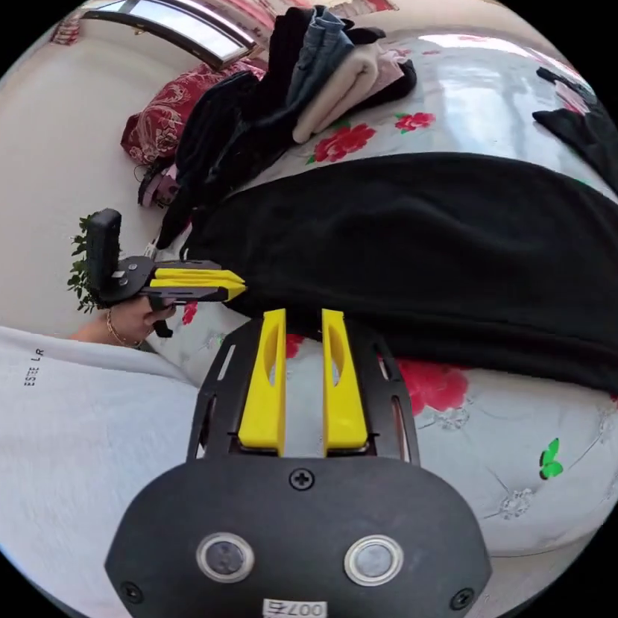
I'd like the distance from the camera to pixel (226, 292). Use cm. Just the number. 23.0
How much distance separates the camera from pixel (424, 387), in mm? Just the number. 166
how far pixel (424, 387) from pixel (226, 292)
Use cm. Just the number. 22.8
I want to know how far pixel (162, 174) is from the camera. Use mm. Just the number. 845
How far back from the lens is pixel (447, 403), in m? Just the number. 0.149
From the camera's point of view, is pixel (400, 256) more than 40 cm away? no
